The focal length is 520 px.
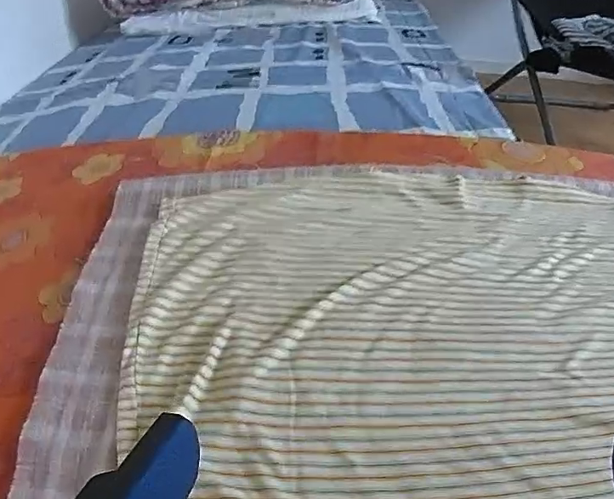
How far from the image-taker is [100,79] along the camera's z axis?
0.981 m

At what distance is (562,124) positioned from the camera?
148.9 centimetres

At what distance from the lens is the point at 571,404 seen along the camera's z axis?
0.320m

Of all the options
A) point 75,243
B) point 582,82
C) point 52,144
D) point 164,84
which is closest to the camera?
point 75,243

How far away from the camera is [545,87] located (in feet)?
5.696

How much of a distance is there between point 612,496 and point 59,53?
4.821 feet

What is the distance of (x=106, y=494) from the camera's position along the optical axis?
8.4 cm

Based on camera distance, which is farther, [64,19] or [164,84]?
[64,19]

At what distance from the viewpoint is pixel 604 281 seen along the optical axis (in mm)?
420

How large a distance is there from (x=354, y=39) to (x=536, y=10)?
0.524 meters

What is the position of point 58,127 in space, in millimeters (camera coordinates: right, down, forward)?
(-435, -209, 818)

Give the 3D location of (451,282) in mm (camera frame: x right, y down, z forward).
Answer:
(119, 27, 421)

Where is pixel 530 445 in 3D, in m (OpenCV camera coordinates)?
(0.141, 0.127, 0.299)

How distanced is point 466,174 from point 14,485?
51.6 centimetres

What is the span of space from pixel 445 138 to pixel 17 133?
2.381ft

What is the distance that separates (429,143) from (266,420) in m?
0.454

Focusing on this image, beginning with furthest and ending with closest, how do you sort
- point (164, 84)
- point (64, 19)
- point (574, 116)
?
1. point (574, 116)
2. point (64, 19)
3. point (164, 84)

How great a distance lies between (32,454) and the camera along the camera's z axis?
0.307 meters

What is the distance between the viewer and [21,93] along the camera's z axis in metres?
1.019

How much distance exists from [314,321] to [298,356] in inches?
1.44

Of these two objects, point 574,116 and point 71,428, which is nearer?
point 71,428

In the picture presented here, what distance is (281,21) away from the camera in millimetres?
1280

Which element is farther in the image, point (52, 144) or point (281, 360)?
point (52, 144)
